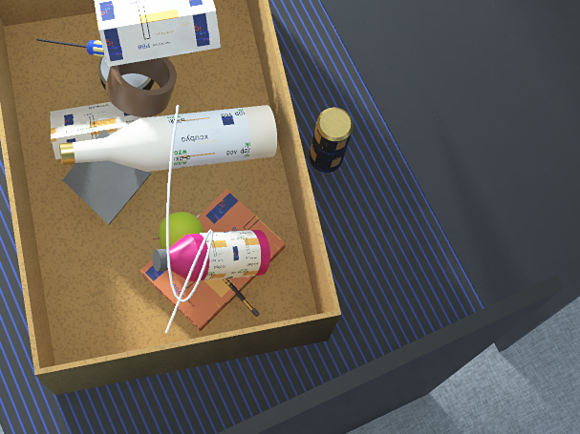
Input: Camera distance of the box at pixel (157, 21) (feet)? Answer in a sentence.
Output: I'd estimate 4.6 feet.
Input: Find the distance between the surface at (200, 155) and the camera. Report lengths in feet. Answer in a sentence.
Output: I'd say 4.8 feet.
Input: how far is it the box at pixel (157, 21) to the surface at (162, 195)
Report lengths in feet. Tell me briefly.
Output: 0.9 feet
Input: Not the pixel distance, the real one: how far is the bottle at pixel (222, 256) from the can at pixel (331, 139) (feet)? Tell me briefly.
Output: Looks like 0.8 feet.
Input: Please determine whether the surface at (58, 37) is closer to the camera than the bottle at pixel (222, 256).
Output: nope
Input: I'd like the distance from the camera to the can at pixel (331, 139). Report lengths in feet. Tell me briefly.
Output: Roughly 4.8 feet from the viewpoint.
